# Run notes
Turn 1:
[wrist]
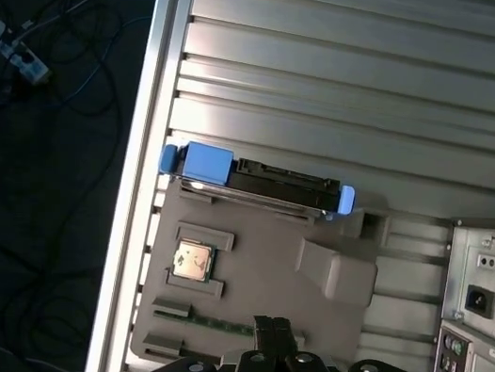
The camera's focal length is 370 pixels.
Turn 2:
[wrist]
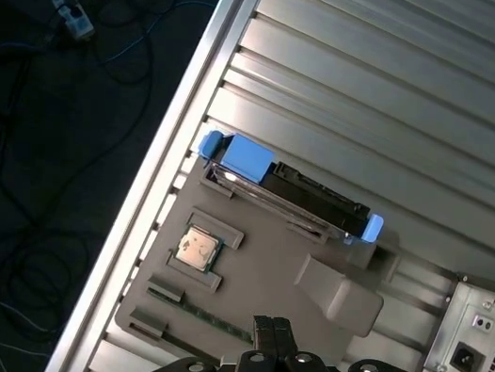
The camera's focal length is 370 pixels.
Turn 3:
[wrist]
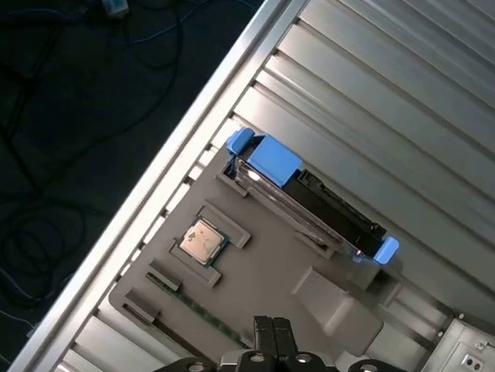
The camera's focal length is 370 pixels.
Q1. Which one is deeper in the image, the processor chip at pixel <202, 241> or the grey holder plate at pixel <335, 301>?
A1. the processor chip

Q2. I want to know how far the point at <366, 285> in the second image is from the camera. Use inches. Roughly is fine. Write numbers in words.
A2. fifteen inches

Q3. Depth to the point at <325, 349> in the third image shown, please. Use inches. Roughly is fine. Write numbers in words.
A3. fourteen inches

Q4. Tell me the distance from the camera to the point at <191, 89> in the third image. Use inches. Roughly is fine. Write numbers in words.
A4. forty-seven inches

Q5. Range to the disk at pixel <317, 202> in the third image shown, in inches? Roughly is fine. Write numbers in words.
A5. nine inches

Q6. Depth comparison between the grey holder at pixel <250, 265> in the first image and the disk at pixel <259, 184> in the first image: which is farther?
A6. the grey holder

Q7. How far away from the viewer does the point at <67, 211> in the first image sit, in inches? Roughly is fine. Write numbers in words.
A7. forty-five inches

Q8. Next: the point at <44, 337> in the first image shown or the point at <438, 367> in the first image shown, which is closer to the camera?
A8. the point at <438, 367> in the first image shown

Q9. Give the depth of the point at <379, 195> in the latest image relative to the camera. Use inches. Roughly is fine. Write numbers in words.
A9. fifteen inches

